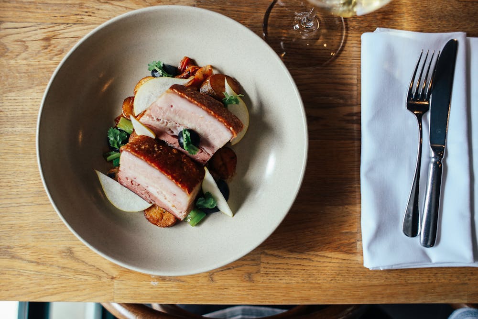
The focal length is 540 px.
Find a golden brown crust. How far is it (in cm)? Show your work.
Position in the image: (167, 161)
Endpoints: (132, 140), (200, 181)
Span in the image = √((200 − 132)² + (181 − 140)²) = 79 px
True span ≈ 8.4 cm
Depth = focal length × true span ÷ span in the image = 540 × 8.4 ÷ 79 = 57.4 cm
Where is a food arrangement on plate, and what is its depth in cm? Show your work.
Position in the image: (176, 144)
Endpoints: (147, 218), (207, 65)
Span in the image = √((207 − 147)² + (218 − 65)²) = 164 px
True span ≈ 17.7 cm
Depth = focal length × true span ÷ span in the image = 540 × 17.7 ÷ 164 = 58.3 cm
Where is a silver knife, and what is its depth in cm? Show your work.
Position in the image: (437, 139)
Endpoints: (427, 246), (447, 42)
Span in the image = √((447 − 427)² + (246 − 42)²) = 205 px
True span ≈ 22.4 cm
Depth = focal length × true span ÷ span in the image = 540 × 22.4 ÷ 205 = 59.0 cm
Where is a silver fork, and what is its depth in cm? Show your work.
Position in the image: (418, 110)
Endpoints: (409, 236), (422, 50)
Span in the image = √((422 − 409)² + (236 − 50)²) = 186 px
True span ≈ 20.5 cm
Depth = focal length × true span ÷ span in the image = 540 × 20.5 ÷ 186 = 59.5 cm
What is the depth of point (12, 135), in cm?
59.7
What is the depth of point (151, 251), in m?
0.577
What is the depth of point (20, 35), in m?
0.600
